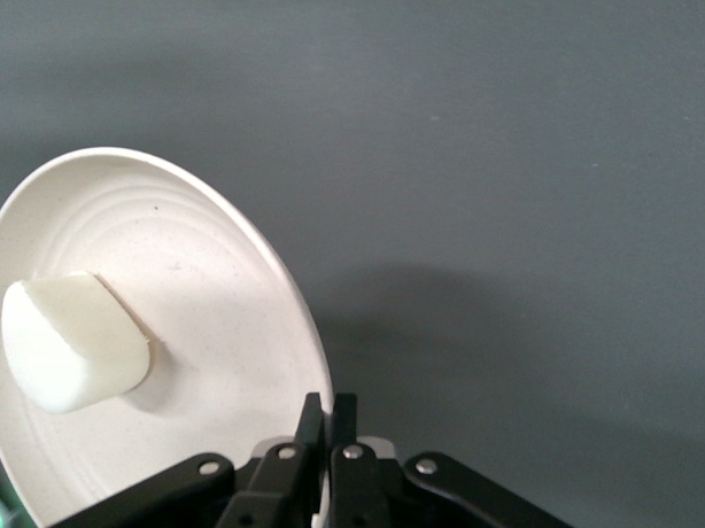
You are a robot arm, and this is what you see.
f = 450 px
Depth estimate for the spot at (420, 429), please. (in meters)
I'd say 0.343 m.
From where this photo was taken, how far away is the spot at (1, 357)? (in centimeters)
Approximately 21.0 cm.
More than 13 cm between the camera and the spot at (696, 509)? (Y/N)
Y
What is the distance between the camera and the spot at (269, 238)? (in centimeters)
The depth is 36.1 cm.
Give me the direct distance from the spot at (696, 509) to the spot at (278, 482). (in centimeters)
Approximately 32.4 cm.
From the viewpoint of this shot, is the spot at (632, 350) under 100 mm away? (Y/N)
N
